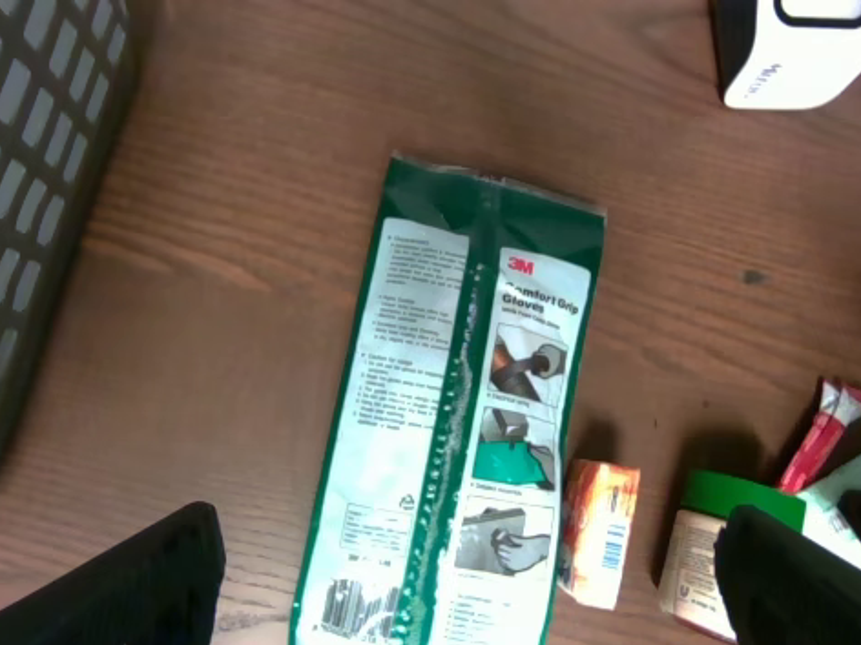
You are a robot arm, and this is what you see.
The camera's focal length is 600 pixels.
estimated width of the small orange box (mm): 33
